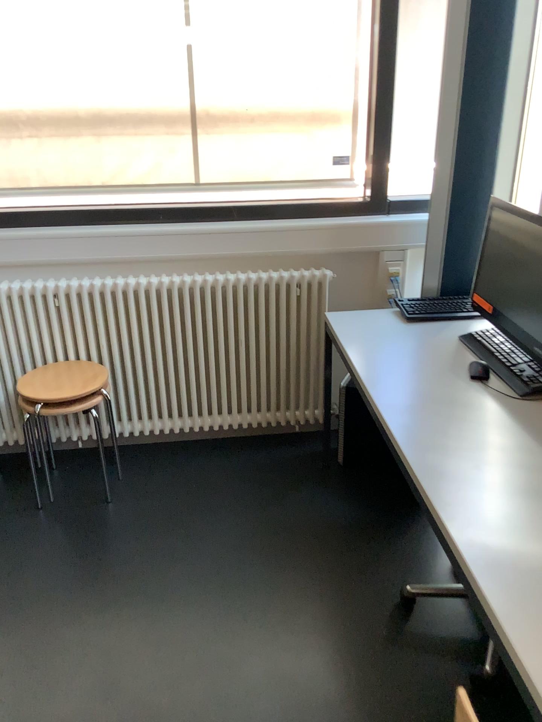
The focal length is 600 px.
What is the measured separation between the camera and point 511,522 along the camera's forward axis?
1.23m

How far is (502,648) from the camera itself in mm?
1000

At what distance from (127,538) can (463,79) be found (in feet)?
6.84

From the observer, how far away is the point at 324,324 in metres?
2.65

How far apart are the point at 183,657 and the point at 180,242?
5.14 feet

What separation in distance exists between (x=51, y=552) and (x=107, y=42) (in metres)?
2.01

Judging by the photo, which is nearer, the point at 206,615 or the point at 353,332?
the point at 206,615

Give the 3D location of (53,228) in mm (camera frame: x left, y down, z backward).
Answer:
(879, -508, -2441)

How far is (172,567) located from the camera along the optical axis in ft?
6.99

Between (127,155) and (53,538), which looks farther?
(127,155)

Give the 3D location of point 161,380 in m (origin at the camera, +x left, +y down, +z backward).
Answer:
(0.49, 0.13, -2.72)

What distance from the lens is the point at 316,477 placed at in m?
2.63

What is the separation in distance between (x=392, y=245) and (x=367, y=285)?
0.69 ft

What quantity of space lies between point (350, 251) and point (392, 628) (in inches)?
59.2

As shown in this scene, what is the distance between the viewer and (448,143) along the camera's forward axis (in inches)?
88.0

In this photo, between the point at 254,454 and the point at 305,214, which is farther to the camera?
the point at 254,454

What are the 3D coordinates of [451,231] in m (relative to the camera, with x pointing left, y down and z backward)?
(-0.71, -0.48, -2.35)

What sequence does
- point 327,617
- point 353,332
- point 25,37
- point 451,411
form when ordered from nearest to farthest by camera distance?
point 451,411
point 327,617
point 353,332
point 25,37

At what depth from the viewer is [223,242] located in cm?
253

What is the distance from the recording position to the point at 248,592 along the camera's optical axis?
202 cm

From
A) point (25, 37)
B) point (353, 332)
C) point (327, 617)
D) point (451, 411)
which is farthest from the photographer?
point (25, 37)

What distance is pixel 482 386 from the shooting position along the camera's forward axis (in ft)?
5.94

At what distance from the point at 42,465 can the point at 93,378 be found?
430 millimetres
